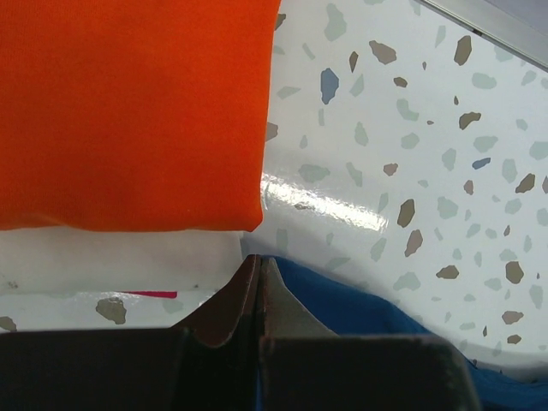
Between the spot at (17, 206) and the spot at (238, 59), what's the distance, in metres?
0.098m
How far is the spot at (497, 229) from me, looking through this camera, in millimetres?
254mm
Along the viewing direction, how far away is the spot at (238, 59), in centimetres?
13.2cm
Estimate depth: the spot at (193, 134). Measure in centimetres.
13.2cm
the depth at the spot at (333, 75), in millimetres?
210mm
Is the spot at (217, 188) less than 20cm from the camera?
yes
